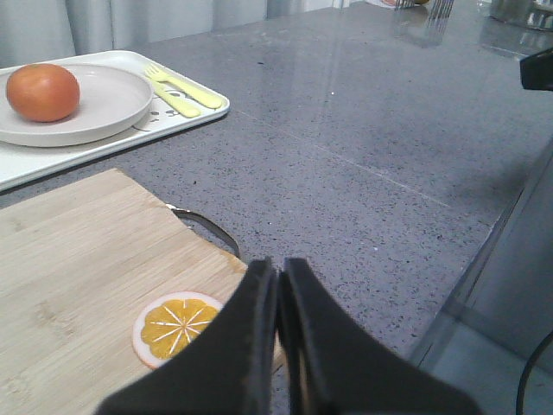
(1) What's the distance between the spot at pixel column 466, row 76 and the spot at pixel column 383, row 354, in centimeters?
Solution: 79.3
(2) From the camera, how far is the spot at pixel column 128, row 290, in centimeters?
Solution: 27.8
(3) What's the depth of the spot at pixel column 332, row 338 in this frame, in centimeters?
Solution: 7.8
(4) depth of the spot at pixel column 466, row 76
(Unit: centimeters)
Solution: 76.1
(5) How much extra depth does the spot at pixel column 221, row 196 have over the spot at pixel column 383, row 354, in centimeters?
Solution: 32.7
(6) Tell me the distance from the viewpoint to the spot at pixel column 223, row 346. (Unit: centimeters)
Solution: 7.4
(7) Compute the depth of the spot at pixel column 383, row 45 in camera coordinates. (Unit: centimeters)
Solution: 88.6
